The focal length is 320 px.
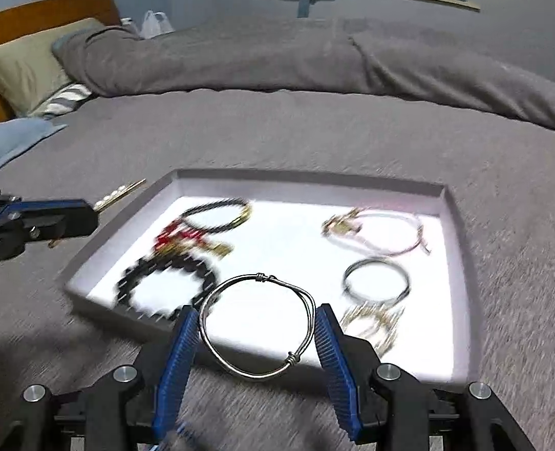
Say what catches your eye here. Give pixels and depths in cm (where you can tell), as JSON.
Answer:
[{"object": "silver wire bangle", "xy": [257, 280]}, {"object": "rolled grey duvet", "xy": [308, 60], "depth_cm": 66.4}, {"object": "dark ring bangle", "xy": [375, 280]}, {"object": "black bead bracelet", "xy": [166, 283]}, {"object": "pink cord bracelet", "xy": [380, 229]}]

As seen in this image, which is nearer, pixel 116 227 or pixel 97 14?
pixel 116 227

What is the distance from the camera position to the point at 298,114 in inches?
21.62

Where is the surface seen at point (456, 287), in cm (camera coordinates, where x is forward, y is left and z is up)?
(19.4, -12.7, -4.2)

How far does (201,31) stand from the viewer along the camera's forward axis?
117.1 centimetres

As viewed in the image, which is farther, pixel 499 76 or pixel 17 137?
pixel 17 137

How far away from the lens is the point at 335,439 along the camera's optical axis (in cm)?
13.3

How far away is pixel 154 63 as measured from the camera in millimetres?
826

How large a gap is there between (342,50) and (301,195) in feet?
1.727

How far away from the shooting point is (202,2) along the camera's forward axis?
6.238 feet

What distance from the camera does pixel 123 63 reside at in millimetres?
878

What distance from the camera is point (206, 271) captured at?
0.794ft

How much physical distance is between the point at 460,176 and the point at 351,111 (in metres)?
0.262

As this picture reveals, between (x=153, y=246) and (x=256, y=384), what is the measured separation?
16.3 cm

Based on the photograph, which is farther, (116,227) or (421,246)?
(116,227)

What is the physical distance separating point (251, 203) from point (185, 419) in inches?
8.65

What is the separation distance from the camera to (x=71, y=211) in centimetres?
13.9

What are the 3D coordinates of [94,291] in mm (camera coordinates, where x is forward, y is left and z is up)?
(236, 158, -57)
